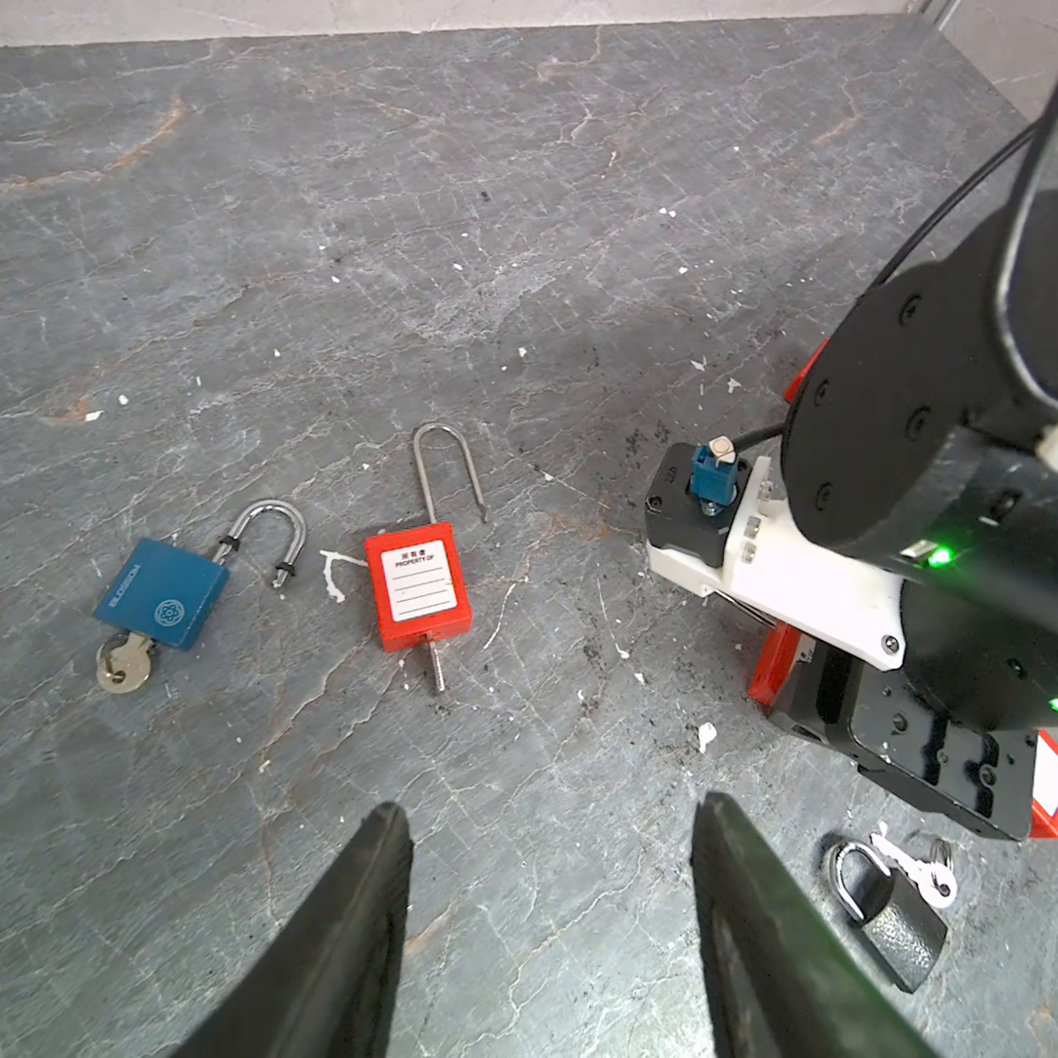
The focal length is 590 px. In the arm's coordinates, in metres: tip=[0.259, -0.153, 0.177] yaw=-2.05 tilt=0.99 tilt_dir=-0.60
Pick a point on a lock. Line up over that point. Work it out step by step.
Lock: pixel (422, 600)
Going straight down, the gripper lands at: (474, 852)
Gap right in the picture ≈ -0.028 m
Gap up in the picture ≈ 0.089 m
Picture right, in the arm's axes = (cos(yaw), sin(yaw)) = (cos(-2.05), sin(-2.05)) = (-0.461, -0.887)
Picture up, in the arm's axes = (-sin(yaw), cos(yaw)) = (0.887, -0.461)
Move = gap right × picture right + gap up × picture up = -0.028 × (-0.461, -0.887) + 0.089 × (0.887, -0.461) = (0.092, -0.016) m
Goal = tip + move = (0.259, -0.153) + (0.092, -0.016) = (0.351, -0.169) m
Distance to move = √(0.092² + (-0.016)²) = 0.093 m
Lined up already (within 0.02 m)? 0.093 ≥ 0.02, so no
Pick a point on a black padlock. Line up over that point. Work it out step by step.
Black padlock: pixel (904, 927)
Going straight down, the gripper lands at: (474, 852)
Gap right in the picture ≈ 0.178 m
Gap up in the picture ≈ -0.028 m
Picture right, in the arm's axes = (cos(yaw), sin(yaw)) = (cos(-2.05), sin(-2.05)) = (-0.461, -0.887)
Picture up, in the arm's axes = (-sin(yaw), cos(yaw)) = (0.887, -0.461)
Move = gap right × picture right + gap up × picture up = 0.178 × (-0.461, -0.887) + (-0.028) × (0.887, -0.461) = (-0.107, -0.145) m
Goal = tip + move = (0.259, -0.153) + (-0.107, -0.145) = (0.152, -0.298) m
Distance to move = √((-0.107)² + (-0.145)²) = 0.180 m
Lined up already (within 0.02 m)? 0.180 ≥ 0.02, so no
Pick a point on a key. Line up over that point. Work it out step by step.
Key: pixel (934, 879)
Going straight down, the gripper lands at: (474, 852)
Gap right in the picture ≈ 0.207 m
Gap up in the picture ≈ -0.013 m
Picture right, in the arm's axes = (cos(yaw), sin(yaw)) = (cos(-2.05), sin(-2.05)) = (-0.461, -0.887)
Picture up, in the arm's axes = (-sin(yaw), cos(yaw)) = (0.887, -0.461)
Move = gap right × picture right + gap up × picture up = 0.207 × (-0.461, -0.887) + (-0.013) × (0.887, -0.461) = (-0.107, -0.178) m
Goal = tip + move = (0.259, -0.153) + (-0.107, -0.178) = (0.152, -0.331) m
Distance to move = √((-0.107)² + (-0.178)²) = 0.208 m
Lined up already (within 0.02 m)? 0.208 ≥ 0.02, so no
